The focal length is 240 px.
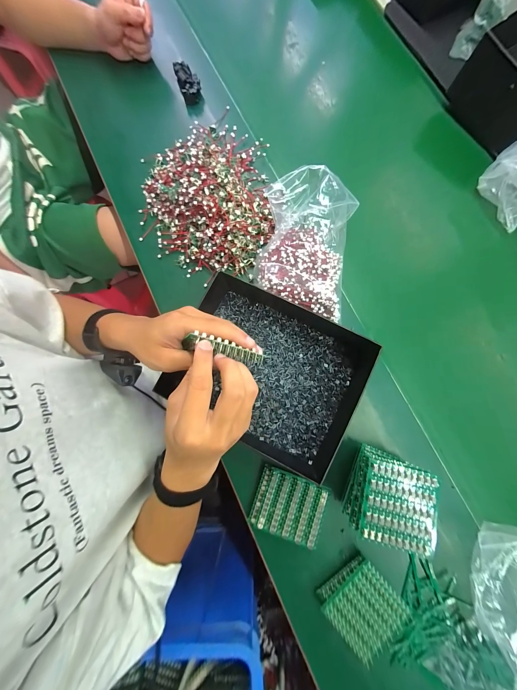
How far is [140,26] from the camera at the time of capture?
43.5cm

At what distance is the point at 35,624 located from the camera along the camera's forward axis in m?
0.177

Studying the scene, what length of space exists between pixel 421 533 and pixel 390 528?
32 mm

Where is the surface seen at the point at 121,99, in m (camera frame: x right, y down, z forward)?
(-0.290, -0.517, 0.501)

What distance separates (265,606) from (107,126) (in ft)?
3.996

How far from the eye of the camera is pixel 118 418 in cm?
31.6

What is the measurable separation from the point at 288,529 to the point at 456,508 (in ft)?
0.814

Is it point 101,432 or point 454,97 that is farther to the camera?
point 454,97

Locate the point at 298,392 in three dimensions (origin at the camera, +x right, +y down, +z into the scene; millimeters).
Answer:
(55, 66, 331)

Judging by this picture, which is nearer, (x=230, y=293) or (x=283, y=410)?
(x=283, y=410)

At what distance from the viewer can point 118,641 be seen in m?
0.230

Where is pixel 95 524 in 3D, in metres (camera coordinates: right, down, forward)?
(-0.157, 0.172, 0.228)

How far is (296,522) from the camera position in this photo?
1.083ft

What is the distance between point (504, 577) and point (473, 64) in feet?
2.591

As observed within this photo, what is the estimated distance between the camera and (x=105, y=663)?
21.8 centimetres

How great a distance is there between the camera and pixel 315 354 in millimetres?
342

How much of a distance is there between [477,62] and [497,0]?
0.187 metres

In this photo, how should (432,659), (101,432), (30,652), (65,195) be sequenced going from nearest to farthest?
(30,652), (101,432), (432,659), (65,195)

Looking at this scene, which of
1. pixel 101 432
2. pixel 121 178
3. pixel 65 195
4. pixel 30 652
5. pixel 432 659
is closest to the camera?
pixel 30 652

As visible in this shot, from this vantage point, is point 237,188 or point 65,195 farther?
point 65,195

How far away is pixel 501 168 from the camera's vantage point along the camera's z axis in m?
0.407

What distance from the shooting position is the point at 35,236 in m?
0.533

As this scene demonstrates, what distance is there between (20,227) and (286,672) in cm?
128.2
